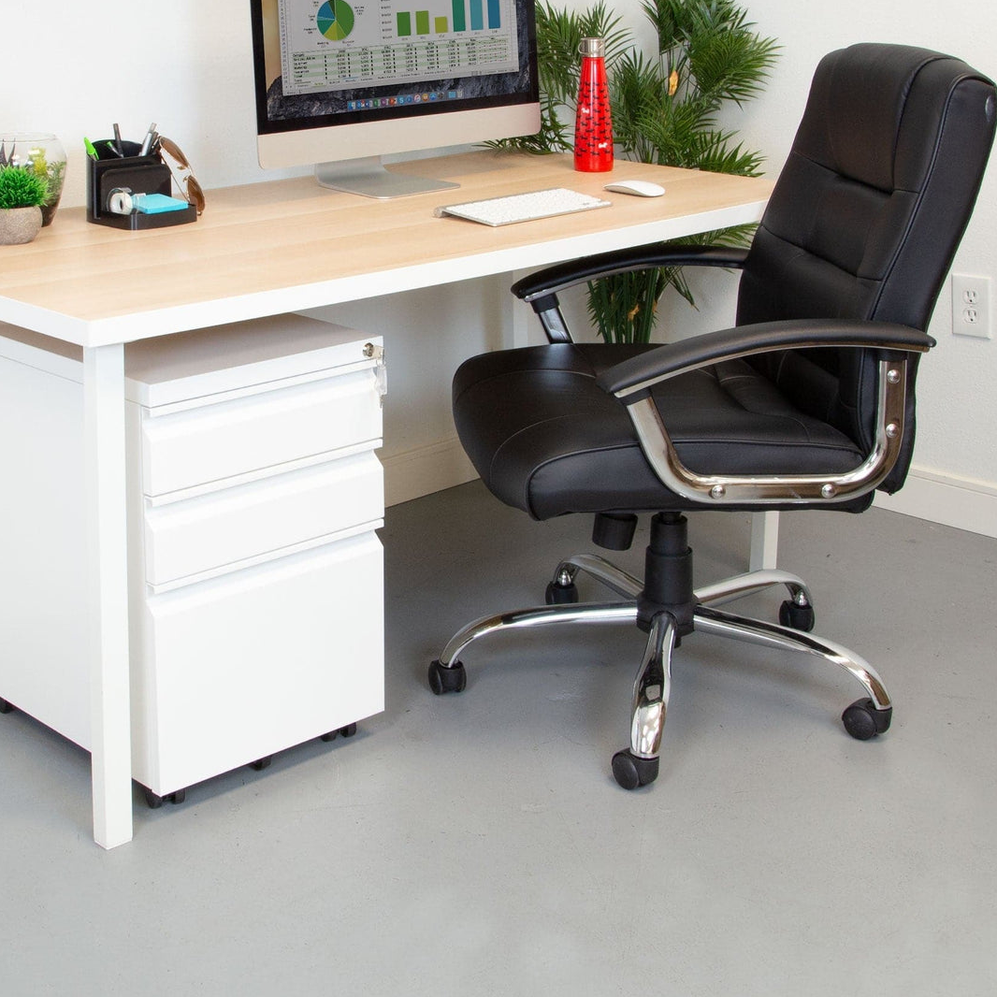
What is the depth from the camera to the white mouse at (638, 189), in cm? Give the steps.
Opposite edges: (606, 184), (665, 193)
True size parallel to the image plane ≈ 10.6 cm
Size in pixels = sqrt((665 - 606)^2 + (193 - 184)^2) = 60 px
Focal length ≈ 1480 px
Distance = focal length * true size / size in pixels = 1480 * 10.6 / 60 = 261.5 cm
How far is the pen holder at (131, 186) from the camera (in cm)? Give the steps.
Opposite edges: (86, 208), (197, 208)
True size parallel to the image plane ≈ 18.0 cm
Size in pixels = 197 - 86 = 111 px
Distance = focal length * true size / size in pixels = 1480 * 18.0 / 111 = 240.0 cm
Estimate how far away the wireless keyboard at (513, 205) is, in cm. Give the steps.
Opposite edges: (437, 215), (609, 205)
True size parallel to the image plane ≈ 28.7 cm
Size in pixels = sqrt((609 - 437)^2 + (215 - 205)^2) = 172 px
Distance = focal length * true size / size in pixels = 1480 * 28.7 / 172 = 247.0 cm
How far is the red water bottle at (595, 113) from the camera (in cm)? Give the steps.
Opposite edges: (594, 37), (593, 172)
True size parallel to the image plane ≈ 26.8 cm
Size in pixels = sqrt((594 - 593)^2 + (172 - 37)^2) = 135 px
Distance = focal length * true size / size in pixels = 1480 * 26.8 / 135 = 293.8 cm
